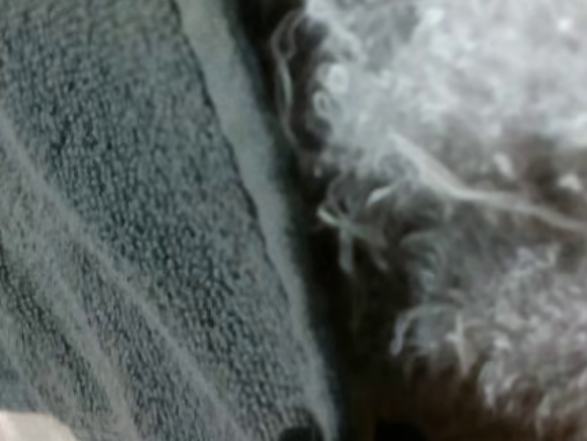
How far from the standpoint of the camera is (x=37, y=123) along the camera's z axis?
0.154 m

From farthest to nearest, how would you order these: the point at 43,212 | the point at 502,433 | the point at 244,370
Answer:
1. the point at 43,212
2. the point at 244,370
3. the point at 502,433

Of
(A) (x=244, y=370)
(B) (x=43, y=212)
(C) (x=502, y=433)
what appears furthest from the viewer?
(B) (x=43, y=212)

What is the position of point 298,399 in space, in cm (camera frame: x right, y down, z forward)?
(0.1, 2.7, 12.2)

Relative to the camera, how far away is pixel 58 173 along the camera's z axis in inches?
6.18

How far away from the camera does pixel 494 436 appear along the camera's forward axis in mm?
98

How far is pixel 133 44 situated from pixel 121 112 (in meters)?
0.014

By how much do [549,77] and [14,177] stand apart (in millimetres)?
132

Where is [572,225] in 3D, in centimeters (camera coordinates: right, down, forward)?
(2.6, 0.0, 7.6)

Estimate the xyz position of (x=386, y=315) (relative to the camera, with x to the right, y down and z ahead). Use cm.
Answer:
(1.2, 1.2, 10.3)

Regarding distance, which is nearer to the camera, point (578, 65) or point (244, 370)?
point (578, 65)

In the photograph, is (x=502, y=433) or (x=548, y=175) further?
(x=502, y=433)

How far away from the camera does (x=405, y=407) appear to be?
109 millimetres

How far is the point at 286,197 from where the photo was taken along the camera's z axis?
10.4cm

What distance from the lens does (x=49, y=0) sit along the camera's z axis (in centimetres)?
13.1

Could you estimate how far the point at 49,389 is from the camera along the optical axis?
232 mm

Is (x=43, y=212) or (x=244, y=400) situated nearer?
(x=244, y=400)

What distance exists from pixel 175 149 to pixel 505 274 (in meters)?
0.054

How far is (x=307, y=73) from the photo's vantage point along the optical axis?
0.307 ft

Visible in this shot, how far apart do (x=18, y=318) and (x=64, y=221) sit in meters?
0.068

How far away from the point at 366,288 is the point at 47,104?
74 millimetres

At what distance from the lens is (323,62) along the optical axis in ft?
0.299
